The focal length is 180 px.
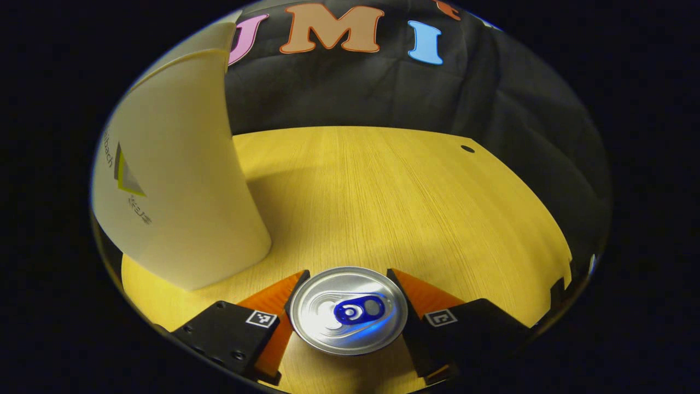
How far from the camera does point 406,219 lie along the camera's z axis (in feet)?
0.759

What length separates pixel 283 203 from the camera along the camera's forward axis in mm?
249

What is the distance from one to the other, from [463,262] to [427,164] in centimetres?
25.4

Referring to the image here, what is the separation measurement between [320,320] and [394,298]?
0.167ft

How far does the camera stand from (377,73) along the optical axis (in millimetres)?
419

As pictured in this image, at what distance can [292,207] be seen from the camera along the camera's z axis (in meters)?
0.244

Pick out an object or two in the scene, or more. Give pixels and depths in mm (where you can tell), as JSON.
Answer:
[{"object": "can", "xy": [348, 311]}, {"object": "table", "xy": [393, 191], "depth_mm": 276}, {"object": "bin", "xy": [181, 181]}]

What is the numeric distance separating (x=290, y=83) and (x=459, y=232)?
0.626 meters

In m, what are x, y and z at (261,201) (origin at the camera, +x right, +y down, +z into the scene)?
(-0.140, 0.005, 0.251)

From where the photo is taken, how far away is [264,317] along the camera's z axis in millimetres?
64

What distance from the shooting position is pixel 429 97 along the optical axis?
45.6 centimetres

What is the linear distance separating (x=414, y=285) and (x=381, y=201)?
0.545ft

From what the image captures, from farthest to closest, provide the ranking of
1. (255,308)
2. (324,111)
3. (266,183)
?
(324,111) → (266,183) → (255,308)

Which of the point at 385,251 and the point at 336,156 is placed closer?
the point at 385,251

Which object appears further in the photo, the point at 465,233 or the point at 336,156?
the point at 336,156

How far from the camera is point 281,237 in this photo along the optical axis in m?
0.204

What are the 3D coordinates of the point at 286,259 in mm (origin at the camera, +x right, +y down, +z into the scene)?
(-74, 81, 180)

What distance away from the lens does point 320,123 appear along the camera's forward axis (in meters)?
0.550
